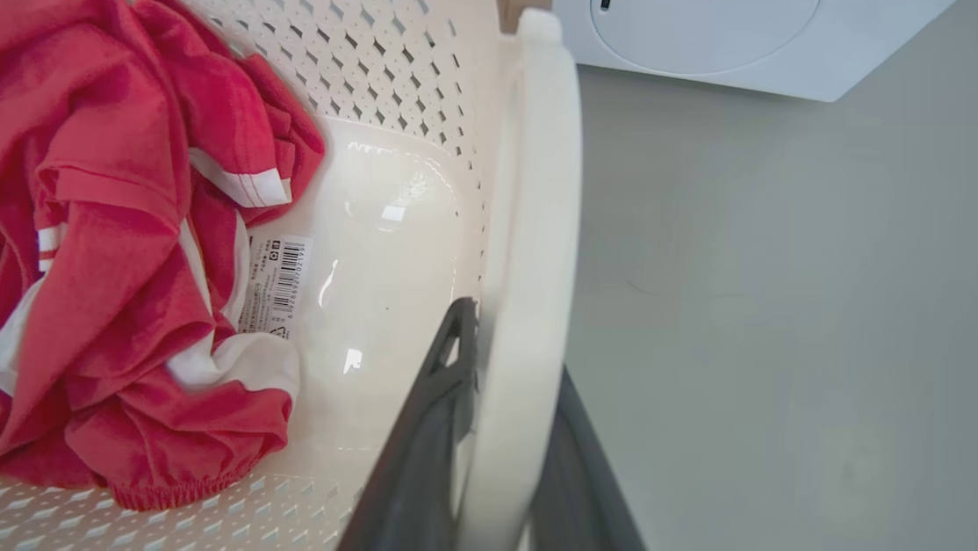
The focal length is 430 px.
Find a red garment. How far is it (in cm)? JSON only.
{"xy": [92, 97], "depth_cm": 15.0}
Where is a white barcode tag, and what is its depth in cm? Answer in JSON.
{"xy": [279, 253], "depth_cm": 20.7}
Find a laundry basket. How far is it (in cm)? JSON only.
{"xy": [377, 4], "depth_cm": 13.9}
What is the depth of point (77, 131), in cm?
14.5
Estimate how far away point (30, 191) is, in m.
0.15
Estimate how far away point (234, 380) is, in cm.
16.7
